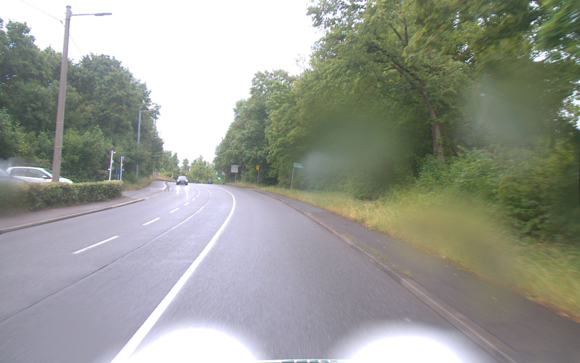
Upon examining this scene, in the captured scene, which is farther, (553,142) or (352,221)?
(352,221)

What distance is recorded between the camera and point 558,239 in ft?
35.2

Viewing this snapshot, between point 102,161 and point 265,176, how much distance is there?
3022 cm

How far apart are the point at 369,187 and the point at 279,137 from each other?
79.1 ft

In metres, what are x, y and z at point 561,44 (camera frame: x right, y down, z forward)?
(3.45, -1.65, 6.31)

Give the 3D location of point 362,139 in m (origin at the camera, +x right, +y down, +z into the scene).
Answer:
(3.28, -1.80, 23.78)

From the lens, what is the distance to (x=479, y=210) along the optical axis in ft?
50.0

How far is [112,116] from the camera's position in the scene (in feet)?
162

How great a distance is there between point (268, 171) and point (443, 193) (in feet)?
177

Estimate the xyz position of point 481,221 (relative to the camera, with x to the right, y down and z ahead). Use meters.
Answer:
(5.29, 1.15, 13.78)

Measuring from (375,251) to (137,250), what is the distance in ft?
16.3

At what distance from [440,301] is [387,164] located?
78.9 feet

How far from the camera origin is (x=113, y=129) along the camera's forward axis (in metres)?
56.1

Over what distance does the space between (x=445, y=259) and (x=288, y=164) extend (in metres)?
39.8

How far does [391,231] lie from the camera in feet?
44.2

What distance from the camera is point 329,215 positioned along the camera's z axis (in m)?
19.5

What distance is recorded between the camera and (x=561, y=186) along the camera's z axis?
10.2 m

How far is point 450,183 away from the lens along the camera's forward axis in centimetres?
1917

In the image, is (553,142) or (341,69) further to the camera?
(341,69)

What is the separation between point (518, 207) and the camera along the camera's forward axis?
11.7 metres

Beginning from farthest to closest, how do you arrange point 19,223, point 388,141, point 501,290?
point 388,141, point 19,223, point 501,290

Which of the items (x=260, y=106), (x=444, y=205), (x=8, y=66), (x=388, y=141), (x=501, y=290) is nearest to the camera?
(x=501, y=290)

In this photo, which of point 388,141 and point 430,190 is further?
point 388,141
